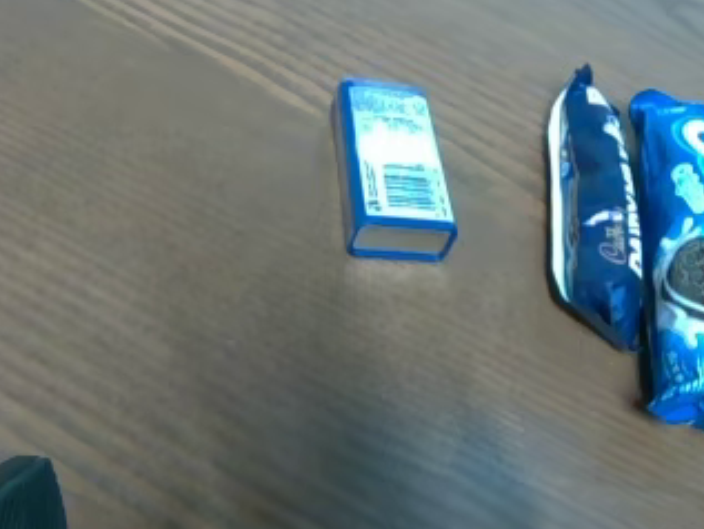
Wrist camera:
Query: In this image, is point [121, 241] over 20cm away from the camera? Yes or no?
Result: yes
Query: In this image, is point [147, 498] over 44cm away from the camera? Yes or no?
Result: no
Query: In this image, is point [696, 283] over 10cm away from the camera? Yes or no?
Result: yes
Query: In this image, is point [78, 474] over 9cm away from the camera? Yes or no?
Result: yes
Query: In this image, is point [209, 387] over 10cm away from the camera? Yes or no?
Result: yes
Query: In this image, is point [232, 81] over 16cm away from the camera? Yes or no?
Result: yes
